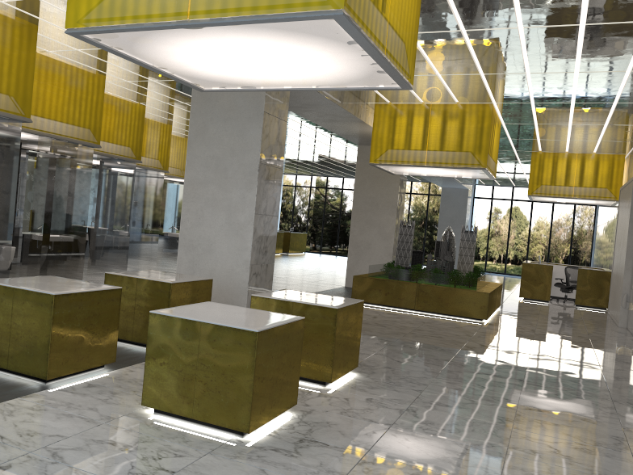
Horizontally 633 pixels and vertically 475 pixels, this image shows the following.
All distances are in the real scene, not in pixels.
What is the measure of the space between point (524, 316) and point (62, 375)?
1821 centimetres

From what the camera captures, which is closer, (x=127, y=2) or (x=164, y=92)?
(x=127, y=2)

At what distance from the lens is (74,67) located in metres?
17.1

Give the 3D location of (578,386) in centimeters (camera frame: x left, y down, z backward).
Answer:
(-413, 244, -1287)

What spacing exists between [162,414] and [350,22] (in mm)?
4502

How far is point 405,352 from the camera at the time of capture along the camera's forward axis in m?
14.0

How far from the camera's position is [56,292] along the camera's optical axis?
7.99 m

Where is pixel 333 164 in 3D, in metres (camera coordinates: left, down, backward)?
(-0.88, -4.39, -42.83)

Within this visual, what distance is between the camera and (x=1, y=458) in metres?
5.55

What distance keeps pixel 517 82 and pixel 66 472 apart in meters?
14.5

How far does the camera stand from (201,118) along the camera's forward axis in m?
13.9

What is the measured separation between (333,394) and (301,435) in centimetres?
209

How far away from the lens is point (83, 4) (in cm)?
703

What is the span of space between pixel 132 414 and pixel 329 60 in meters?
4.57

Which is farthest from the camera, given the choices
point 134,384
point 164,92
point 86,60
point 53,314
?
point 164,92

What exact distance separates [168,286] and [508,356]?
7562 mm

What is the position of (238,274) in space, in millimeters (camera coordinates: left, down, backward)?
(1529, 729, -13677)

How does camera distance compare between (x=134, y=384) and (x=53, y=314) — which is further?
(x=134, y=384)

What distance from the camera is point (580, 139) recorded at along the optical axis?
26026mm

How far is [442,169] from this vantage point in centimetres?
2113

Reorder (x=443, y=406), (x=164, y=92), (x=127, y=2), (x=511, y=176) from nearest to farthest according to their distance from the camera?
(x=127, y=2)
(x=443, y=406)
(x=164, y=92)
(x=511, y=176)

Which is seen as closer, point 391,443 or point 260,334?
point 260,334

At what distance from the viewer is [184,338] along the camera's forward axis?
7309mm
